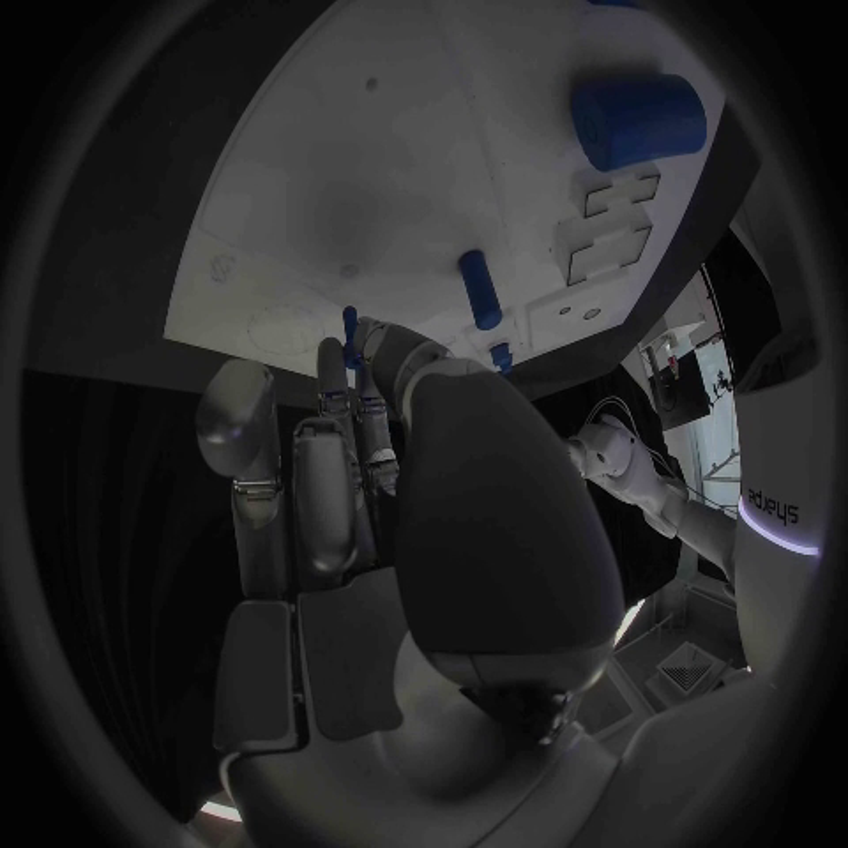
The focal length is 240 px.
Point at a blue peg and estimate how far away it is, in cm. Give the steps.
Pixel: (479, 288)
Edge pixels: (468, 251), (491, 327)
Apparent size = √((491 - 468)² + (327 - 251)²) = 79 px
Physical size ≈ 4.0 cm
Distance = focal length · physical size / apparent size = 240 · 4.0 / 79 = 12.2 cm
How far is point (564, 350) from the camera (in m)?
0.351
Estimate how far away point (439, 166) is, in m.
0.076
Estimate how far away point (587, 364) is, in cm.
46.5
